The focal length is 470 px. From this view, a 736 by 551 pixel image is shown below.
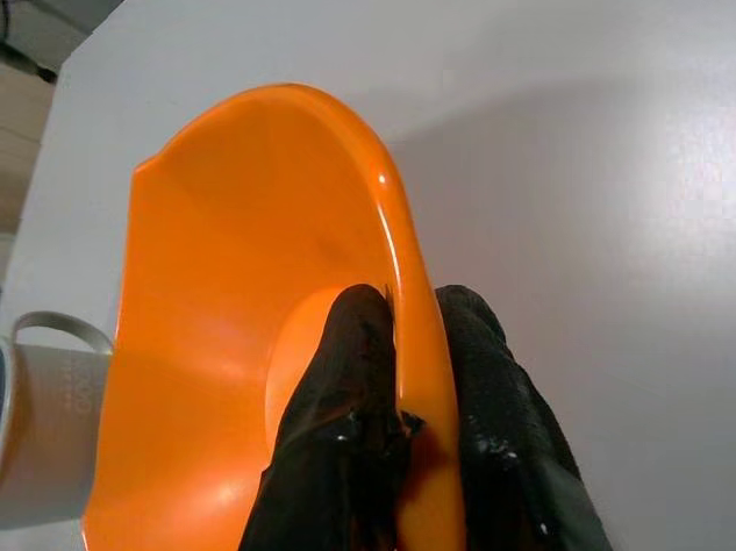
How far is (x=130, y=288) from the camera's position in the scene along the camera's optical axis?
0.19 metres

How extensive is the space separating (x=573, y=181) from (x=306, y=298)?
0.10 metres

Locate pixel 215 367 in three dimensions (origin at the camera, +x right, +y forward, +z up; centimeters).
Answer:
(-6.3, 19.6, -3.8)

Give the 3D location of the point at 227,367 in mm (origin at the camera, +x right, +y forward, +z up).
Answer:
(-58, 195, -38)

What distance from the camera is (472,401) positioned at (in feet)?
0.20

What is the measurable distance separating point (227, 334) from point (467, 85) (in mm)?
133

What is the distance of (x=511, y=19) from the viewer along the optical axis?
164 millimetres

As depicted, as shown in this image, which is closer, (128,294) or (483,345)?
(483,345)

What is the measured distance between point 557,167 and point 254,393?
0.14 m

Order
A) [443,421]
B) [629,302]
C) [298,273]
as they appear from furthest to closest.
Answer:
[298,273] > [629,302] > [443,421]

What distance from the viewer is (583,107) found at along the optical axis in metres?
0.14

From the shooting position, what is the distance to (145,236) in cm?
18.2

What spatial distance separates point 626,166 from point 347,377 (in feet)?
0.35

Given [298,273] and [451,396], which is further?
[298,273]

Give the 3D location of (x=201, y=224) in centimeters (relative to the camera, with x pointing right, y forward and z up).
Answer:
(-6.1, 17.5, 1.9)

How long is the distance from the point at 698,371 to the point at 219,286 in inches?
6.10

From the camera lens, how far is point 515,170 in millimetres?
150

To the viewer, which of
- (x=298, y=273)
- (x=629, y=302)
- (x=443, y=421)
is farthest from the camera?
(x=298, y=273)

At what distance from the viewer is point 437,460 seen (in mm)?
61

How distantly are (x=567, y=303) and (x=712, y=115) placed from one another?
5.9 cm

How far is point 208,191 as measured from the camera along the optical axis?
0.536 ft

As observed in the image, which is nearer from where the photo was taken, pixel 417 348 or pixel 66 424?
pixel 417 348

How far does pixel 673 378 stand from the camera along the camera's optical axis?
4.33 inches
